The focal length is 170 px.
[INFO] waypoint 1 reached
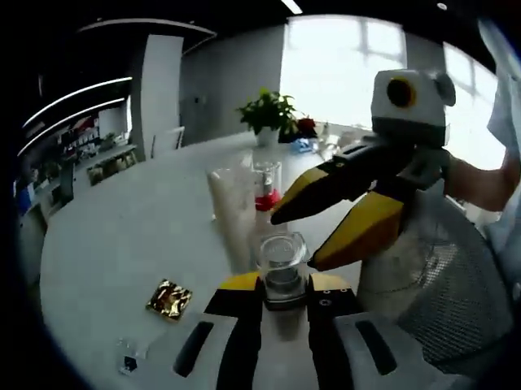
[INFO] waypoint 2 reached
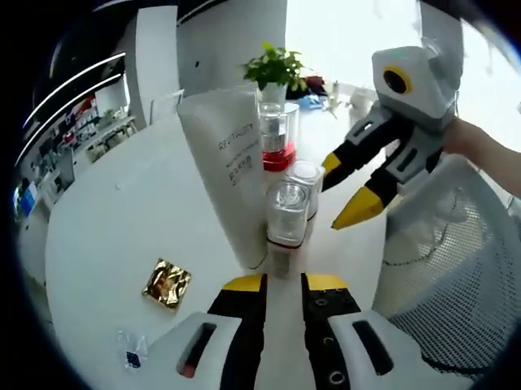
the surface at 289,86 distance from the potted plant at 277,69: 155 millimeters
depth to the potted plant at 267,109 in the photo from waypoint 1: 905 millimeters
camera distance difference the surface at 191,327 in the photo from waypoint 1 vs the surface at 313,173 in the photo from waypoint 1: 38 millimeters
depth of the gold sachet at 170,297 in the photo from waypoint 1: 186 millimeters
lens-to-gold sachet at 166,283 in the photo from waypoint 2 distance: 169 millimeters
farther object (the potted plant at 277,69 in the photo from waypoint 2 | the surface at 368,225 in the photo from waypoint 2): the potted plant at 277,69 in the photo from waypoint 2
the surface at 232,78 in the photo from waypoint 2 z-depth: 2047 millimeters
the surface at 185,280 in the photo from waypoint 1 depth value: 221 millimeters
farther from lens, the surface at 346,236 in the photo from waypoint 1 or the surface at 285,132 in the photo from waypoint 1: the surface at 285,132 in the photo from waypoint 1
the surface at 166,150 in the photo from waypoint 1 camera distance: 1080 millimeters
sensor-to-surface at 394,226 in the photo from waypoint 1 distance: 69 millimeters
